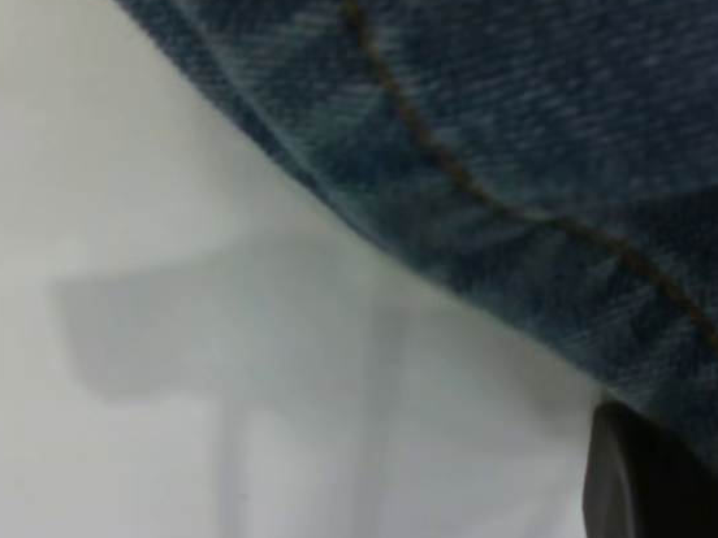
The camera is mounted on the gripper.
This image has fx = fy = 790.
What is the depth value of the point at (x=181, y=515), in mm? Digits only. 148
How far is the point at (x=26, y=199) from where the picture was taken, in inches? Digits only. 4.2
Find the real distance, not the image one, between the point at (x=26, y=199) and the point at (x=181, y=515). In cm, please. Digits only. 7.0
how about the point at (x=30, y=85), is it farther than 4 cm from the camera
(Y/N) Y.
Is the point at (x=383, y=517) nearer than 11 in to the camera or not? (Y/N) Y.
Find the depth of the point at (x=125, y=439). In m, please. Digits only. 0.135
